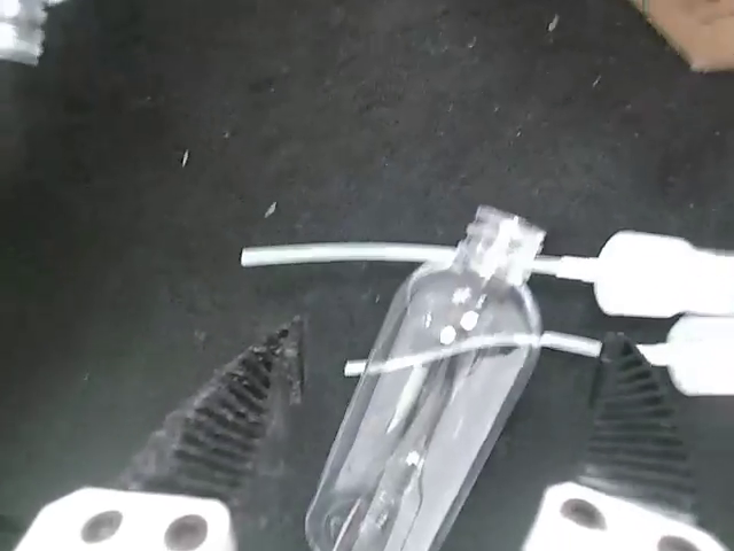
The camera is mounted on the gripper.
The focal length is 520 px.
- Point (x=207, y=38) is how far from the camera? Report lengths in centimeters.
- 14.3 cm
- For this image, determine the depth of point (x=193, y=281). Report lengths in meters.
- 0.158 m
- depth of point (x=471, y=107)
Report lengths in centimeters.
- 14.9 cm
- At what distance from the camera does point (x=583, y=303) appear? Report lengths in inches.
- 6.5 in
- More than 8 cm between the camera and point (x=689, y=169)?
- yes
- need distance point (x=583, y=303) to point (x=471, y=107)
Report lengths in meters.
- 0.070 m
